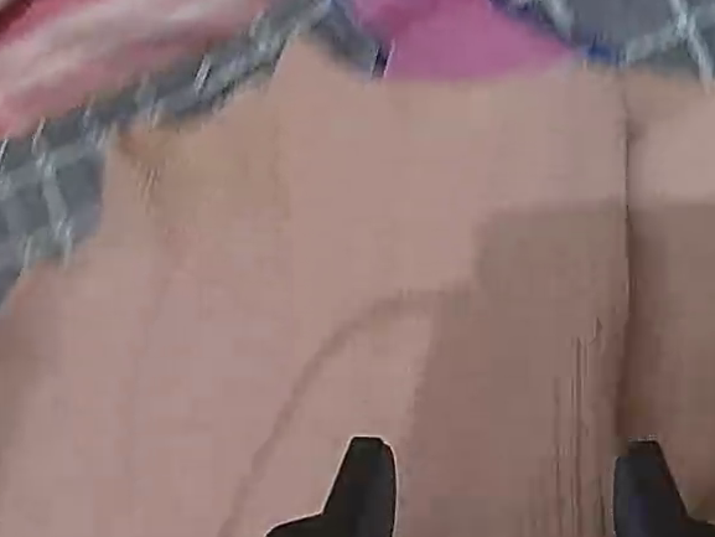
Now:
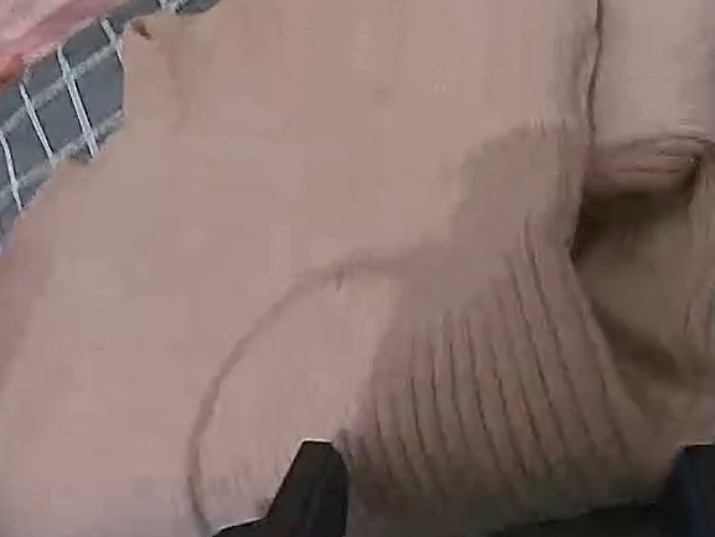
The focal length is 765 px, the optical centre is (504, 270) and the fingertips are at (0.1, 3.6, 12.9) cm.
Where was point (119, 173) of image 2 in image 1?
[98, 290]
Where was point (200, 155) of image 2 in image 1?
[187, 290]
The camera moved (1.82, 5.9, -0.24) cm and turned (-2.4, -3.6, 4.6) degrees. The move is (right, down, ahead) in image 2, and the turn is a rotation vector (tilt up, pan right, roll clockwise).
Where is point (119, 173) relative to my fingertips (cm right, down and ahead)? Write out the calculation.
Match in image 1: (98, 290)
Lens distortion: too large to triangulate
Depth ≈ 30.3 cm
Right of the camera ≈ -16.9 cm
Down from the camera ≈ -4.3 cm
From the fingertips = (right, down, depth) - fingertips = (-16.9, -4.3, 30.3) - (0.1, 3.6, 12.9) = (-17.0, -7.9, 17.4) cm
Between the fingers? no
